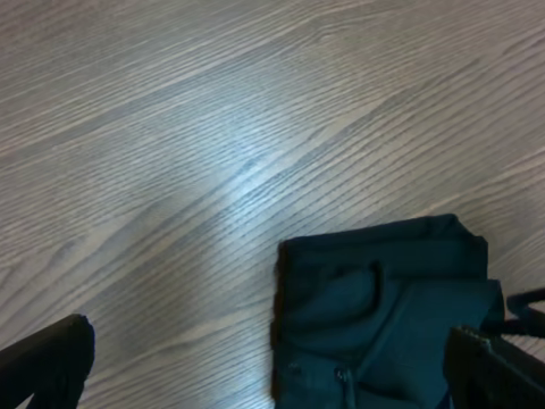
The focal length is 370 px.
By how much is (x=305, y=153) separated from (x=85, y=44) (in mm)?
225

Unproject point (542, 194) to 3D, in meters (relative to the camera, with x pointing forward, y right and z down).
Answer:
(0.404, 0.298, -0.011)

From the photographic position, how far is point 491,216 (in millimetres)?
394

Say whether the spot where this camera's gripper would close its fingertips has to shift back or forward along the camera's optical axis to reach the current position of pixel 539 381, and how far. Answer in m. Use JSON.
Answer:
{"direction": "back", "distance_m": 0.031}

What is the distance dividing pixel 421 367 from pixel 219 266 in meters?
0.207

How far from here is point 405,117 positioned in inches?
14.96

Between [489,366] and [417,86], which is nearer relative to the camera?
[489,366]

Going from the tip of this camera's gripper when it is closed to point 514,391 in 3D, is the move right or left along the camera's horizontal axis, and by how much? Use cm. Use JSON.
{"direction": "right", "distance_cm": 4.7}

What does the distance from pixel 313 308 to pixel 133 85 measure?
0.860 feet

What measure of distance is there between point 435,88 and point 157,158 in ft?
0.958

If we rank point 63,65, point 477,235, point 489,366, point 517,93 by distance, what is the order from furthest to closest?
point 517,93, point 477,235, point 63,65, point 489,366

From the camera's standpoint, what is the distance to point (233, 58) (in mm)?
352

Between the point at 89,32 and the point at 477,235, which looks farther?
the point at 477,235

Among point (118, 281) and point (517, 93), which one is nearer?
point (118, 281)

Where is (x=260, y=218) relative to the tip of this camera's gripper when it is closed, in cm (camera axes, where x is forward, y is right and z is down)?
(25.8, -1.0, -2.0)

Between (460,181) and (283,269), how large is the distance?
0.689 feet

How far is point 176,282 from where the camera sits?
1.113ft

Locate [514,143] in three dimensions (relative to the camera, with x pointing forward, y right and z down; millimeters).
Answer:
(400, 265, -66)

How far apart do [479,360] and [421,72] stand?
366 mm

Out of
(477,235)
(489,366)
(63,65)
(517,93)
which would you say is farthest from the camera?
(517,93)

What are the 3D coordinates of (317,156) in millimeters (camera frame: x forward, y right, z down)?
(364, 44, -47)

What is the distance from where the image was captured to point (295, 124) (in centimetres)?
36.1

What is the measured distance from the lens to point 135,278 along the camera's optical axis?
13.12 inches

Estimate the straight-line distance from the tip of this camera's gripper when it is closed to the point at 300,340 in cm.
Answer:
25.4

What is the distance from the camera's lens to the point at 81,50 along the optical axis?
33.0cm

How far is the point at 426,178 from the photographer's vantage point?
0.382 meters

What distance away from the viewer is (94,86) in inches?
13.04
